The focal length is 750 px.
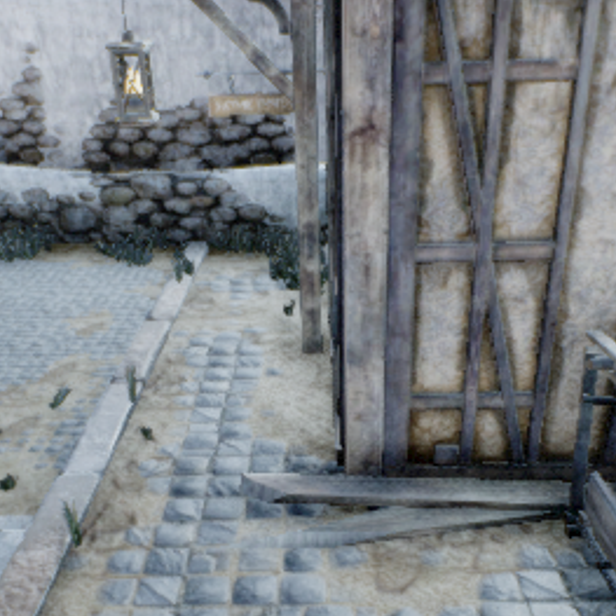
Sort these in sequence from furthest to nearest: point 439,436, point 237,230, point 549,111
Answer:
point 237,230 → point 439,436 → point 549,111

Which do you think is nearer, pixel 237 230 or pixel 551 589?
pixel 551 589

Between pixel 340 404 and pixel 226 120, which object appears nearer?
pixel 340 404

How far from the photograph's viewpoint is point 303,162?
6.15m

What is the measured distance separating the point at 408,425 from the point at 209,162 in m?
6.68

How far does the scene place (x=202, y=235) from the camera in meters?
10.2

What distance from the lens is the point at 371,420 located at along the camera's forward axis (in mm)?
4473

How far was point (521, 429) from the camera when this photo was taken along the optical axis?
4507mm

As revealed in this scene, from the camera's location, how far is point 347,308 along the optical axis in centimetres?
424

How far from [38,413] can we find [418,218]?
11.1ft

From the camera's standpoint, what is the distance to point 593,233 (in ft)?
13.5

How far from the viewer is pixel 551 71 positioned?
3.84 m

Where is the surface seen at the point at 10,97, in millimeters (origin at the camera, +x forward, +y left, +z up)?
(10581, 3956, 2687)

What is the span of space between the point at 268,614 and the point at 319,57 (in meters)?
7.62

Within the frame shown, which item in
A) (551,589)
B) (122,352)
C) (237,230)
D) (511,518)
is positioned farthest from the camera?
(237,230)

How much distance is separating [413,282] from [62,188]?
740 cm

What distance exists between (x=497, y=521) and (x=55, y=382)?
3.87 metres

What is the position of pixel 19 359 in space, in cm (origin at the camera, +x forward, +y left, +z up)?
(675, 259, -51)

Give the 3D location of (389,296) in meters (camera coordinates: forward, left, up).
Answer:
(4.20, -0.45, 0.03)

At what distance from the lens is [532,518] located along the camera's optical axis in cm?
421

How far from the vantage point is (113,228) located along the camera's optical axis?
34.1 feet

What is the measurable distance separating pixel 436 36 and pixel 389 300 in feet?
4.28

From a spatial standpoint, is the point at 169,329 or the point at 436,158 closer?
the point at 436,158
